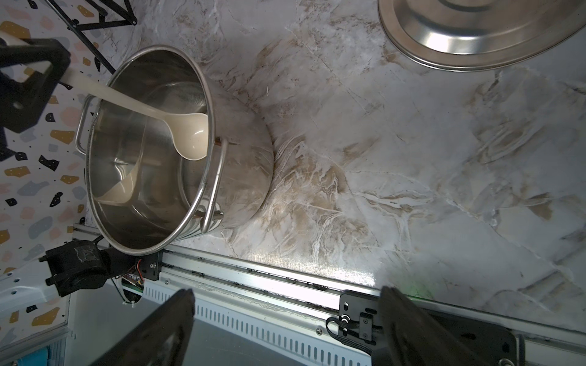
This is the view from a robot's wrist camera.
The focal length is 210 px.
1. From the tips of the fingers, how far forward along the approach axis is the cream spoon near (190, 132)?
28.9 centimeters
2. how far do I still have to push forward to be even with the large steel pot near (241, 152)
19.6 centimeters
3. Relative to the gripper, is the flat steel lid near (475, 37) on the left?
no
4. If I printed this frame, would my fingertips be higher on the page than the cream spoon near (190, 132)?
no
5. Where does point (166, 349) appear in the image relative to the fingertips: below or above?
below
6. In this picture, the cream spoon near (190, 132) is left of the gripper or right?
left
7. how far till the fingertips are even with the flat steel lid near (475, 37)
25.4 centimeters
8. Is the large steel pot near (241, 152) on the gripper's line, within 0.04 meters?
no
